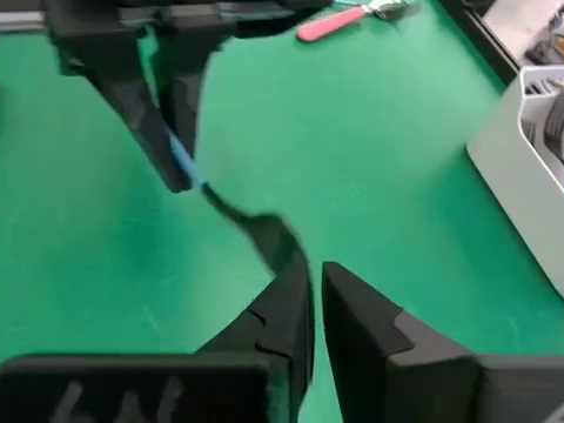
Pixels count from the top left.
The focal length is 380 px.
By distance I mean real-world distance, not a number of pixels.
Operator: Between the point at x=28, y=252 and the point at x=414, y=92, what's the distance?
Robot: About 14.6 inches, straight-line.
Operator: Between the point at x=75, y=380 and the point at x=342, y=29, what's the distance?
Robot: About 18.2 inches, straight-line.
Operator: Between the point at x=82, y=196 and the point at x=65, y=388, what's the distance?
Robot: About 9.7 inches, straight-line.
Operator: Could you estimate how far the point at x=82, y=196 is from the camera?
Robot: Roughly 9.9 inches from the viewpoint.
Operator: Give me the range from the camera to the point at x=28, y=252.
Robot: Close to 8.8 inches.
